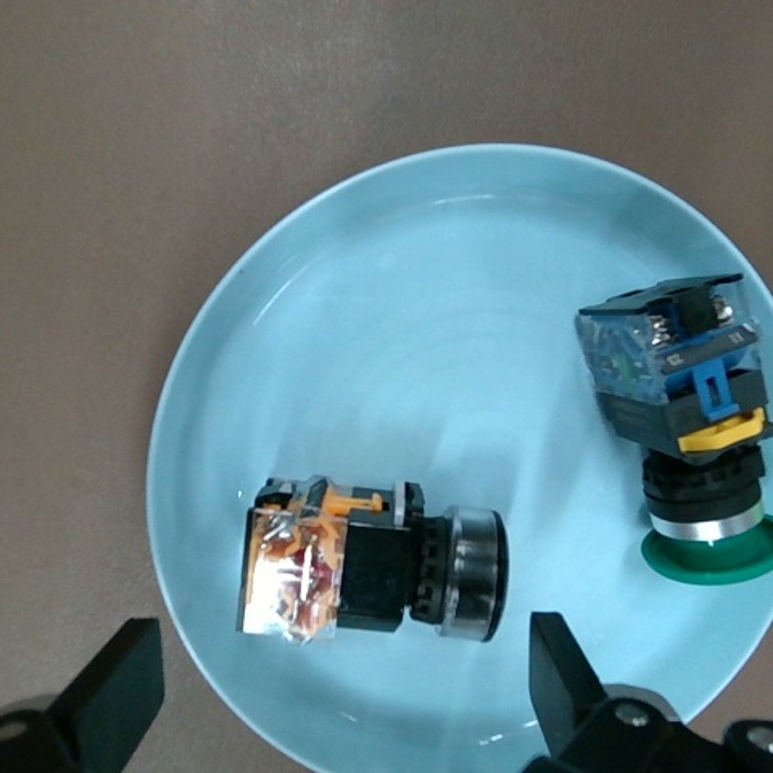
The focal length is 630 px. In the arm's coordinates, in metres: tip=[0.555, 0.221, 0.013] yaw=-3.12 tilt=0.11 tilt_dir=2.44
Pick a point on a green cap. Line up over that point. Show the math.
Green cap: at (722, 558)
Spot straight below the gripper: (349, 629)
Offset right in the image ~ 0.099 m
Offset up in the image ~ 0.016 m
Image right, in the arm's axes = (cos(yaw), sin(yaw)) = (cos(-3.12), sin(-3.12)) = (-1.000, -0.022)
Image up, in the arm's axes = (-sin(yaw), cos(yaw)) = (0.022, -1.000)
Move = offset right * image right + offset up * image up = 0.099 * (-1.000, -0.022) + 0.016 * (0.022, -1.000) = (-0.099, -0.018) m
New position = tip + move = (0.555, 0.221) + (-0.099, -0.018) = (0.456, 0.203) m
Length of the move = sqrt((-0.099)**2 + (-0.018)**2) = 0.101 m
Lined up to begin with (within 0.02 m)? 0.101 >= 0.02, so no
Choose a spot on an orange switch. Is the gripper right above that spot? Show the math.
Orange switch: at (350, 564)
Spot straight below the gripper: (349, 629)
Offset right in the image ~ 0.000 m
Offset up in the image ~ 0.022 m
Image right, in the arm's axes = (cos(yaw), sin(yaw)) = (cos(-3.12), sin(-3.12)) = (-1.000, -0.022)
Image up, in the arm's axes = (-sin(yaw), cos(yaw)) = (0.022, -1.000)
Move = offset right * image right + offset up * image up = 0.000 * (-1.000, -0.022) + 0.022 * (0.022, -1.000) = (0.000, -0.022) m
New position = tip + move = (0.555, 0.221) + (0.000, -0.022) = (0.555, 0.199) m
Length of the move = sqrt(0.000**2 + (-0.022)**2) = 0.022 m
Lined up (within 0.02 m)? 0.022 >= 0.02, so no
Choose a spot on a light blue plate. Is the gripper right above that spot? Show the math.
Light blue plate: at (398, 272)
Spot straight below the gripper: (349, 629)
Offset right in the image ~ 0.017 m
Offset up in the image ~ 0.094 m
Image right, in the arm's axes = (cos(yaw), sin(yaw)) = (cos(-3.12), sin(-3.12)) = (-1.000, -0.022)
Image up, in the arm's axes = (-sin(yaw), cos(yaw)) = (0.022, -1.000)
Move = offset right * image right + offset up * image up = 0.017 * (-1.000, -0.022) + 0.094 * (0.022, -1.000) = (-0.015, -0.094) m
New position = tip + move = (0.555, 0.221) + (-0.015, -0.094) = (0.540, 0.127) m
Length of the move = sqrt((-0.015)**2 + (-0.094)**2) = 0.095 m
Lined up (within 0.02 m)? 0.095 >= 0.02, so no
